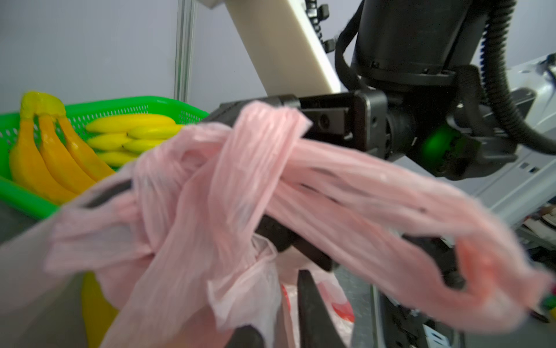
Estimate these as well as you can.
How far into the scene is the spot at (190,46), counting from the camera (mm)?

The spot at (190,46) sits about 640 mm away.

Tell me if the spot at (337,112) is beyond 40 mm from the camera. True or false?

True

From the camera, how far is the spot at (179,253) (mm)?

Approximately 62 mm.

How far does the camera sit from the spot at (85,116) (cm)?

35.1 cm, roughly.

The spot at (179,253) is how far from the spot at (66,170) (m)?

About 0.379 m.

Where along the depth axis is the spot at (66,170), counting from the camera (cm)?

29.8 cm from the camera.

